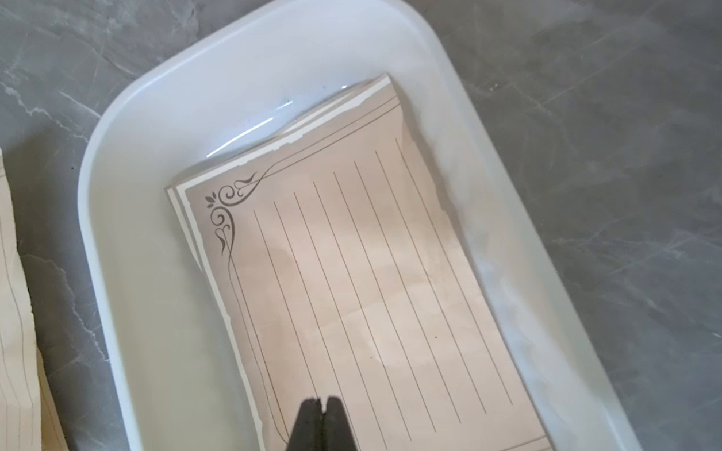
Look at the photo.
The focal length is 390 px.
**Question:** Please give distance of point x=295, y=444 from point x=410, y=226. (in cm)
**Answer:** Roughly 13.9 centimeters

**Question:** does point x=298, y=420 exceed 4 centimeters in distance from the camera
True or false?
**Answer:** True

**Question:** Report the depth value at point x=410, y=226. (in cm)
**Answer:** Roughly 20.6 centimeters

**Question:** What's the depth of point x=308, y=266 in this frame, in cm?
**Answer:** Roughly 21.1 centimeters

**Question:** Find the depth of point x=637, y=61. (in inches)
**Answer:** Roughly 8.2 inches

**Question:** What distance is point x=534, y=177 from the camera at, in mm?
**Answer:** Roughly 207 millimeters

